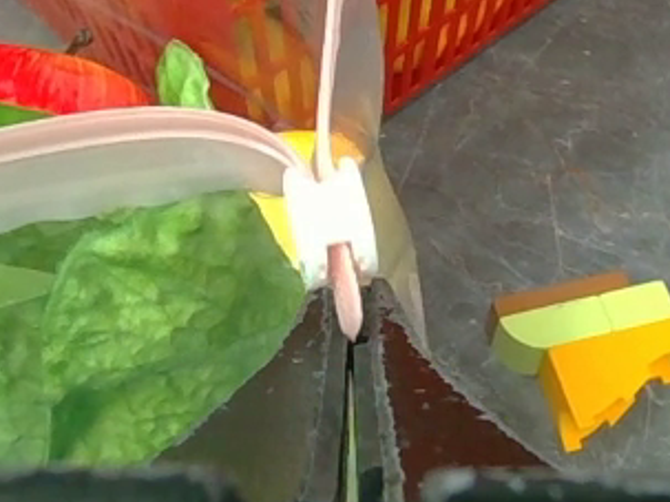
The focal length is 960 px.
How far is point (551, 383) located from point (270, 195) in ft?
1.040

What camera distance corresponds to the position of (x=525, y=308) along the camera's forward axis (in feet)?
1.411

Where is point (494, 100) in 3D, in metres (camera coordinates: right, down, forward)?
(0.090, -0.085, 0.530)

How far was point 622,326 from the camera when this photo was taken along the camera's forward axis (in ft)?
1.390

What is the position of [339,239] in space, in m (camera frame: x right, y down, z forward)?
(0.001, -0.002, 0.122)

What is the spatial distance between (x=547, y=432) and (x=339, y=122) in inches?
12.76

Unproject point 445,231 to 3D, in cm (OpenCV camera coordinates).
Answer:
(5.7, -1.1, 48.7)

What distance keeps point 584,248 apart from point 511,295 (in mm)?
69

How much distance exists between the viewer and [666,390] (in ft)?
1.450

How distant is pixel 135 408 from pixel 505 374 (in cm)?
31.2

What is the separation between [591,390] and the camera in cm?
41.2

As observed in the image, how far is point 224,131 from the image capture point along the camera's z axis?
12.9 cm

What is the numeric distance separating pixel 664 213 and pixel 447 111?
128mm

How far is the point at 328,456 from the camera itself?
8.3 cm

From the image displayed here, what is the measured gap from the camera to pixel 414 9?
445mm

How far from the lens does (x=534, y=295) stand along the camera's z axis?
43.3cm

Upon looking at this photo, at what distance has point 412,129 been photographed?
0.521m
